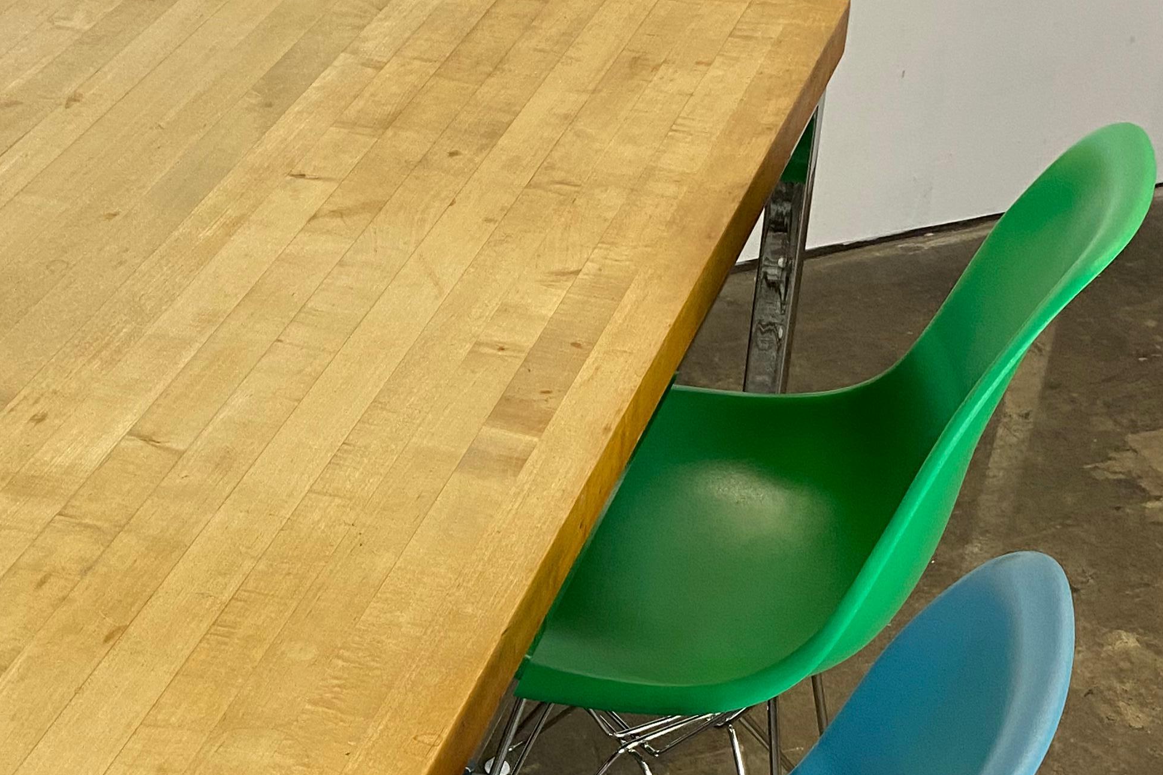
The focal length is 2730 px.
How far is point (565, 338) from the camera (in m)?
2.037
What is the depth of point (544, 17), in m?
2.528
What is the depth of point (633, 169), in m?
2.261
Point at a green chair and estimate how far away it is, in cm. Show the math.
Position in the image: (805, 499)
Edges: (491, 769), (1153, 156)
Size in pixels = sqrt((1153 - 491)**2 + (769 - 156)**2) = 902 px
Real size ~ 76.2 cm
Distance = focal length * real size / size in pixels = 2730 * 76.2 / 902 = 230.6 cm
